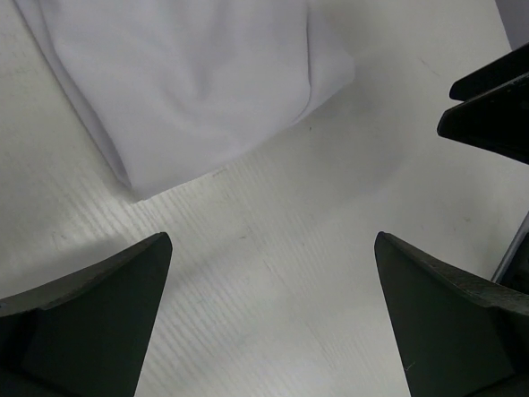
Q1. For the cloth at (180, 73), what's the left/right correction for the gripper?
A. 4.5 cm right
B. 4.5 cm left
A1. B.

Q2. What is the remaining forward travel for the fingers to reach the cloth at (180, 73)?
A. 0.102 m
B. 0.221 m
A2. A.

